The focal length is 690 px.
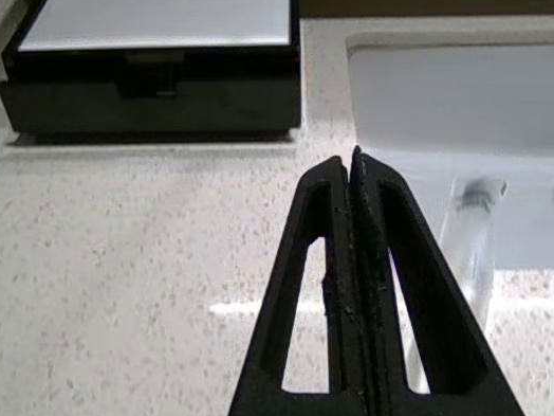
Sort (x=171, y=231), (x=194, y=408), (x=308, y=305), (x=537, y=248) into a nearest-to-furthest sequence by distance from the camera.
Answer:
1. (x=194, y=408)
2. (x=308, y=305)
3. (x=171, y=231)
4. (x=537, y=248)

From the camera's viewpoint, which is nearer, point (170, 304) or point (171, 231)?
point (170, 304)

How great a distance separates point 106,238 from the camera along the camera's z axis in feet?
1.47

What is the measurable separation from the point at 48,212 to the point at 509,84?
44.9 centimetres

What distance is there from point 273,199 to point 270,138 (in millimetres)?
70

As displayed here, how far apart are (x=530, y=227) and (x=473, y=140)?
0.352 ft

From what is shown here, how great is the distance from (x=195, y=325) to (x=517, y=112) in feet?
1.47

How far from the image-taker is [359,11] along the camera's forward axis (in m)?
0.67

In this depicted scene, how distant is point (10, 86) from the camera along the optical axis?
484 mm

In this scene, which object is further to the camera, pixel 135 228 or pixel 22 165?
pixel 22 165

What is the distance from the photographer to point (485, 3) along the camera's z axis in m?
0.67

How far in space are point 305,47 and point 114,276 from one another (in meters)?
0.30

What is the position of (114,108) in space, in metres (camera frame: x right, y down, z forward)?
(-0.116, -0.071, 0.496)

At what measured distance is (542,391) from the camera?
1.154 ft

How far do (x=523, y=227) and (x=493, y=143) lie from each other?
3.84 inches

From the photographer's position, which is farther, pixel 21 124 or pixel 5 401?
pixel 21 124

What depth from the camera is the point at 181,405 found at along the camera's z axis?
0.35 metres

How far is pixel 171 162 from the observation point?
1.652ft

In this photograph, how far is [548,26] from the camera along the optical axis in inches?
25.20

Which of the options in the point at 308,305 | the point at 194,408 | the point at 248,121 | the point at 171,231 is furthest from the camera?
the point at 248,121

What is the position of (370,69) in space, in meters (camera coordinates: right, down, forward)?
(0.089, -0.132, 0.654)

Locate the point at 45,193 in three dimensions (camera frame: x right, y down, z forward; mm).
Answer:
(-160, -10, 481)

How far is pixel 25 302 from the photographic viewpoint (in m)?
0.41
